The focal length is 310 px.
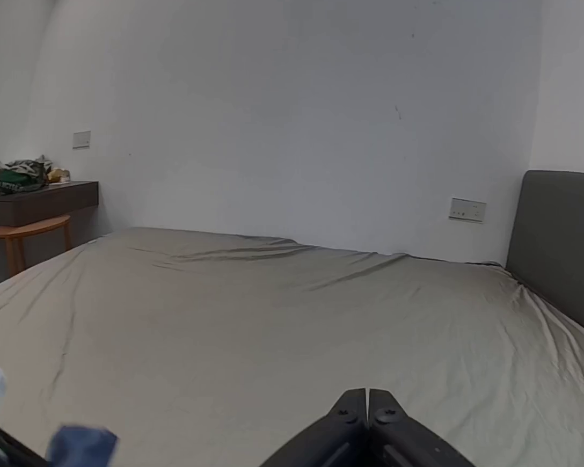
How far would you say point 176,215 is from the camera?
153.3cm

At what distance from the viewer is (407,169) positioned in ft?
4.154

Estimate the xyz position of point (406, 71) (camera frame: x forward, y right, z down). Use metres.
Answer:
(1.176, 0.462, -0.737)

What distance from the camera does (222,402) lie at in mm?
450

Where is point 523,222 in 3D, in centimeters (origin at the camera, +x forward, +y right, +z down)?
(107.1, 100.8, -7.0)

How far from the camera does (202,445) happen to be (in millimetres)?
361

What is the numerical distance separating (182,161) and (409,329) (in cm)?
129.3

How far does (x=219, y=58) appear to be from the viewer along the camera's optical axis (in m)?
1.331

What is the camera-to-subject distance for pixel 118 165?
155.0 cm

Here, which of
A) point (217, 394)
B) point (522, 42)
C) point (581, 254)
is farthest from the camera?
point (522, 42)

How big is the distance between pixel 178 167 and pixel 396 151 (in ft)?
3.444

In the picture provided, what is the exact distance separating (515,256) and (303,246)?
981mm

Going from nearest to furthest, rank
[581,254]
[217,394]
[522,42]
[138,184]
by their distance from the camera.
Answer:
[217,394]
[581,254]
[522,42]
[138,184]

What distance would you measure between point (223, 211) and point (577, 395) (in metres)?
1.500

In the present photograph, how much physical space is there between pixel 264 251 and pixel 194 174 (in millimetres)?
559

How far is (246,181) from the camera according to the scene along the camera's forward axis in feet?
4.668

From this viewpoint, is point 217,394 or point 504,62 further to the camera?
point 504,62

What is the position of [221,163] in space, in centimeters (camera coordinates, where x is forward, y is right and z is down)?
(143.0, -34.2, -33.0)

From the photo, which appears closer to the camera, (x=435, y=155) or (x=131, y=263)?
(x=131, y=263)

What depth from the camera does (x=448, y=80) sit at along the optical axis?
3.741 feet

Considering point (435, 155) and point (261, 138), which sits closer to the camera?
point (435, 155)

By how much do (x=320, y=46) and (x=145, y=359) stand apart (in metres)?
1.342

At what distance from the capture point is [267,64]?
129.5 centimetres
